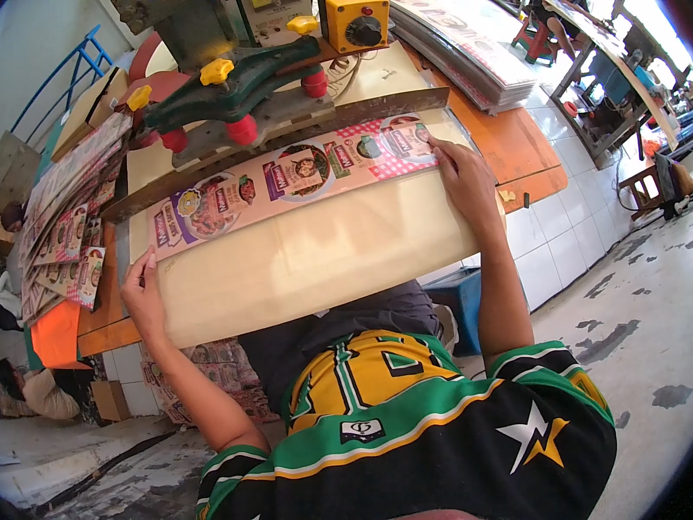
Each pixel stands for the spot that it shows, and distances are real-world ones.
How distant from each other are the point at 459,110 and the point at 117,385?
215.5 cm

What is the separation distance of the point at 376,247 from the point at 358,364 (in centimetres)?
17.4

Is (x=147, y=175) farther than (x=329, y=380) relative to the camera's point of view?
Yes

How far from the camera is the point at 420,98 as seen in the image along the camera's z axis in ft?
1.348

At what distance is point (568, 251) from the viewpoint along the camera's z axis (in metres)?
1.225

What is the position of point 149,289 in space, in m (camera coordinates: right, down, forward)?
(-0.316, 0.051, 0.342)

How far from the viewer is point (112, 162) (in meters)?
0.364

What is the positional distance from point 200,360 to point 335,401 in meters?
0.844

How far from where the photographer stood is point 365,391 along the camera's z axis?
32.9 cm

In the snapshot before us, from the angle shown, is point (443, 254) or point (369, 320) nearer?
point (443, 254)

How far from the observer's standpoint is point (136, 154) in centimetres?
41.9

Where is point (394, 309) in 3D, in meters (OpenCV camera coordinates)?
(0.094, 0.095, 0.504)

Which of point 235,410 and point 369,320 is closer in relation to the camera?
point 235,410

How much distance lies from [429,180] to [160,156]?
0.538 metres

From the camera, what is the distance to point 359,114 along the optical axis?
1.347 ft

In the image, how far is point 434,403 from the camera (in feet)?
0.788

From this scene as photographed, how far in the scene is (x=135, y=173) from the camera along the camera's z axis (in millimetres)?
425

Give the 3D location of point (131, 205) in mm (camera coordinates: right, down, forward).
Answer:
(-412, -104, 383)

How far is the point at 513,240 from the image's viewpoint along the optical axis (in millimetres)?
1245

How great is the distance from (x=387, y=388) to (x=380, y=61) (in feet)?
1.975

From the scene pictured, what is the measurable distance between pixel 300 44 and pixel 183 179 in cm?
29.5
